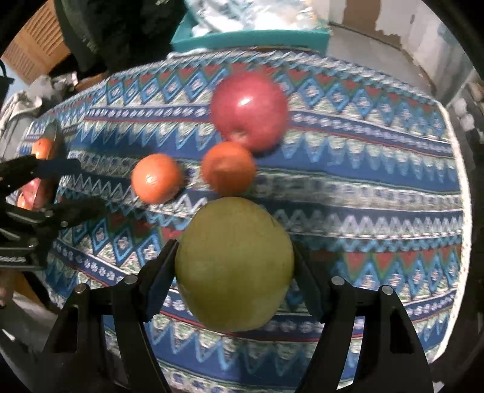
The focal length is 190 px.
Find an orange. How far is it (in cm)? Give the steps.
Location: (229, 168)
Opposite edges: (209, 150), (249, 186)
Size in pixels = sqrt((249 - 209)**2 + (186 - 150)**2) = 54 px
Real size ~ 4.3 cm
Distance from the camera = focal length * real size / size in pixels = 190 * 4.3 / 54 = 15.1 cm
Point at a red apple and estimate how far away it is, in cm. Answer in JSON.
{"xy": [249, 112], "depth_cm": 12.9}
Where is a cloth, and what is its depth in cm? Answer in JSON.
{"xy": [365, 180], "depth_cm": 15.6}
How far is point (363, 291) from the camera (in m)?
0.064
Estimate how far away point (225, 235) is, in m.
0.084
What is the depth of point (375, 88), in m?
0.163
